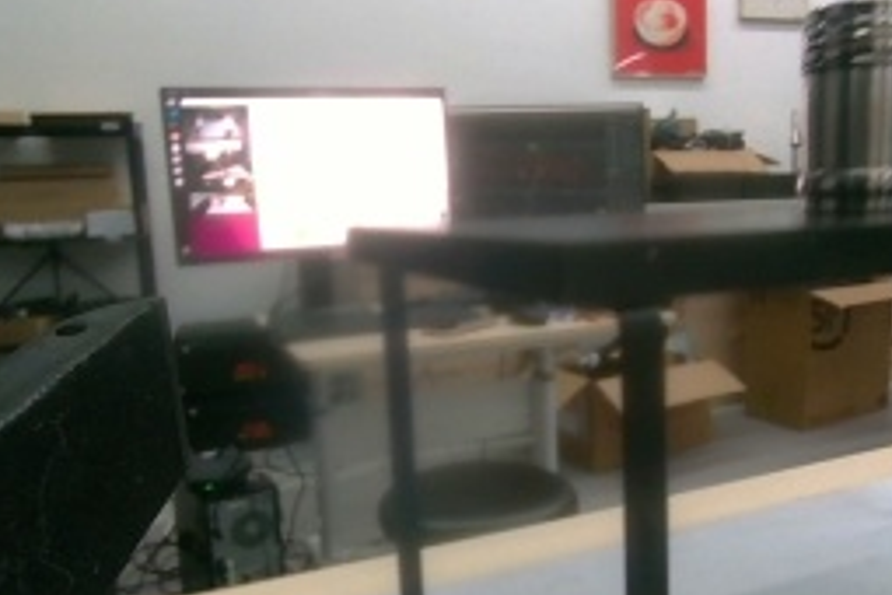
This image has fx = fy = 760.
Estimate the monitor near column 299, row 166's real width, not how big it looks in the image.
(A) 18 centimeters
(B) 35 centimeters
Answer: (B)
Give the true size of the monitor near column 299, row 166 along its longest axis.
(A) 124 centimeters
(B) 59 centimeters
Answer: (B)
Work out how far the monitor near column 299, row 166 is from the camera's viewpoint.
(A) 273 centimeters
(B) 163 centimeters
Answer: (B)
